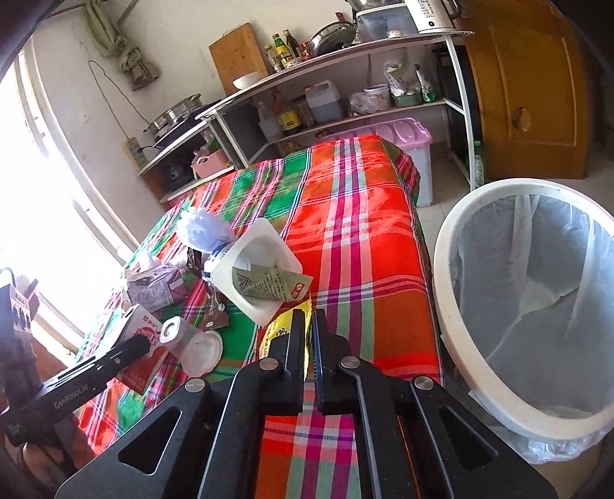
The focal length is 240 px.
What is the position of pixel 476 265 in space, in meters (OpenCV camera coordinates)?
(0.174, 0.007, 0.195)

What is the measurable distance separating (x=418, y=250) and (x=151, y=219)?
154.1cm

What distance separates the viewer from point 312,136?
1.178 meters

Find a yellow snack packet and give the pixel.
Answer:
[282, 326]

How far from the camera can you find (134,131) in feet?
3.495

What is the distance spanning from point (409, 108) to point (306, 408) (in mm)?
1190

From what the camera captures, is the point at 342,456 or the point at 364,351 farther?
the point at 364,351

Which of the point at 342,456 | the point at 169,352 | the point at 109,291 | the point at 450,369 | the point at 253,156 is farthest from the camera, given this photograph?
the point at 253,156

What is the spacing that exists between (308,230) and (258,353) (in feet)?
0.423

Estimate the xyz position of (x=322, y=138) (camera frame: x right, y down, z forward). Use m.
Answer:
(0.087, -0.612, 1.099)

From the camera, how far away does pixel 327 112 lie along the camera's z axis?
3.310 ft

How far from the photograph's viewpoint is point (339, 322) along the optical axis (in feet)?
0.507

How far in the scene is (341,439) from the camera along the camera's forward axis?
98 millimetres

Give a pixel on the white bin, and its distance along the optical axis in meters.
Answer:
(445,307), 0.123 meters

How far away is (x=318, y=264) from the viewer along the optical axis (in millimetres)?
198

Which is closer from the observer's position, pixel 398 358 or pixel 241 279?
pixel 398 358

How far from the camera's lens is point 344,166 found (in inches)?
12.34

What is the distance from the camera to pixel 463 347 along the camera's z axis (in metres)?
0.101

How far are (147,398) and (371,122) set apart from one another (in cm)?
127.4
